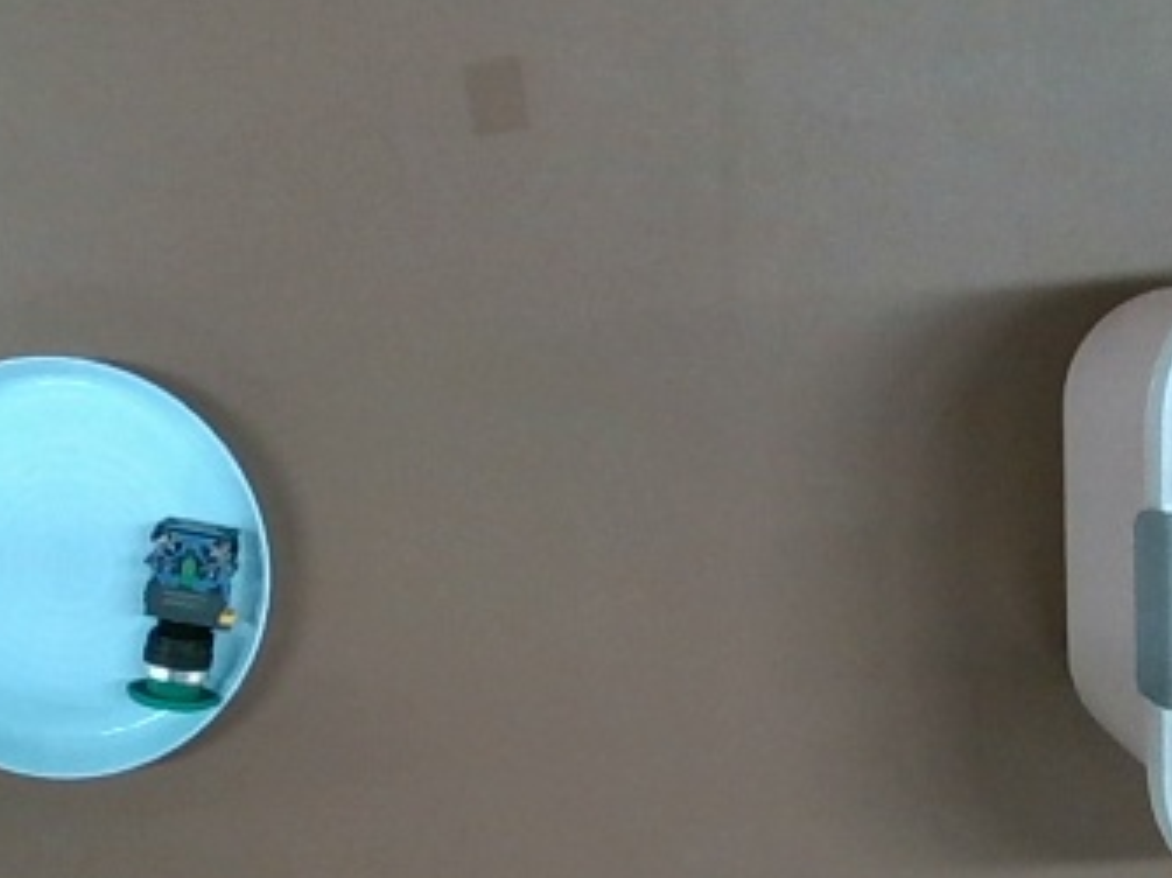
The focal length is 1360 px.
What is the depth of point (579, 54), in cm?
55.8
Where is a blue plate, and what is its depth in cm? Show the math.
Pixel: (8, 501)
Endpoints: (55, 358), (55, 774)
Size in pixels = 774 - 358 = 416 px
True size ≈ 18.2 cm
Distance = focal length × true size / size in pixels = 1360 × 18.2 / 416 = 59.5 cm
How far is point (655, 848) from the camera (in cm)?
60.4
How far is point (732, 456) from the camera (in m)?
0.58
